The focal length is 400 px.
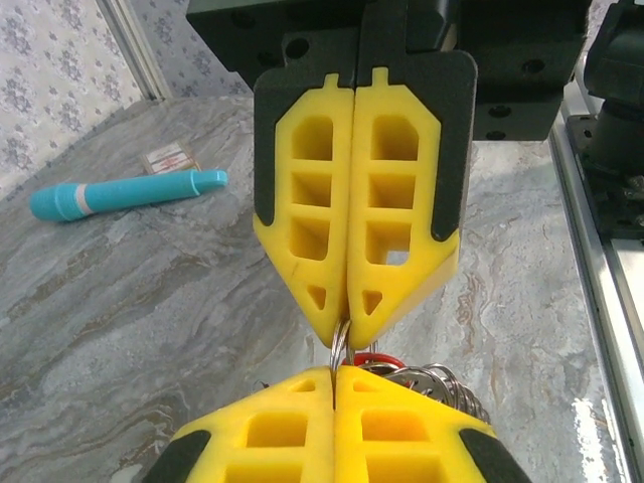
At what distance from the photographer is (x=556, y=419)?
237 millimetres

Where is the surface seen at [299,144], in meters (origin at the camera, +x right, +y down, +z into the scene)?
(-0.007, -0.025, 0.099)

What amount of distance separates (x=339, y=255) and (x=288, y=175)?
0.077 ft

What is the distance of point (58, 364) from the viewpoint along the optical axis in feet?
1.083

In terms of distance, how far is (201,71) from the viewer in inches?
31.20

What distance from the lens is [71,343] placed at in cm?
34.5

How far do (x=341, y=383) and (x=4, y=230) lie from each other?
59.4cm

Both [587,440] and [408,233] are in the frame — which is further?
[587,440]

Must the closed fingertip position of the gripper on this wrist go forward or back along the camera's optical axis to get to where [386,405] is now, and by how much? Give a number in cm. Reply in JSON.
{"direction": "back", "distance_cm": 2.1}

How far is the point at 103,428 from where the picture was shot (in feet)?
0.925

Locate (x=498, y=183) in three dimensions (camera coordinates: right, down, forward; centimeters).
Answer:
(17.6, -6.0, 40.3)

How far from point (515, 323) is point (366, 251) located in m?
0.239

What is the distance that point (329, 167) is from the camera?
0.094 meters

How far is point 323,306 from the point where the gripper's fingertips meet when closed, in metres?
0.020

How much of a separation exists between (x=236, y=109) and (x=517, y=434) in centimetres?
59.9

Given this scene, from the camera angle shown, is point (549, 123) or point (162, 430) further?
point (162, 430)

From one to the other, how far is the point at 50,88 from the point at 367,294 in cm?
75.9

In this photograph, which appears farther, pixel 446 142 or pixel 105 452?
pixel 105 452

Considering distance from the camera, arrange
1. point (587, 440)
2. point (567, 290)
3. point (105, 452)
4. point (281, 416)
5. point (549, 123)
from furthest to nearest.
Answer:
point (567, 290) > point (105, 452) > point (587, 440) > point (549, 123) > point (281, 416)

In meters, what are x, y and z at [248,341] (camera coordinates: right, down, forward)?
(-0.063, 0.079, 0.315)

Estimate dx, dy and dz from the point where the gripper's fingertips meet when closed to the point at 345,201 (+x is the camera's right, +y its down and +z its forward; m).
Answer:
(0.003, -0.045, 0.001)

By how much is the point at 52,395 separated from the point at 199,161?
334 millimetres

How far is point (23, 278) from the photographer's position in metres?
0.425

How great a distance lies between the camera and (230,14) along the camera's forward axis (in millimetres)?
102

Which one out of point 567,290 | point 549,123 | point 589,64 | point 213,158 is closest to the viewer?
point 549,123

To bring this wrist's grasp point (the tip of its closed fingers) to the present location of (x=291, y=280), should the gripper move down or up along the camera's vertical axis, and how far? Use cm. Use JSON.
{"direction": "up", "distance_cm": 2.5}

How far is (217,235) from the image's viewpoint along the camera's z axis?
42.0 centimetres
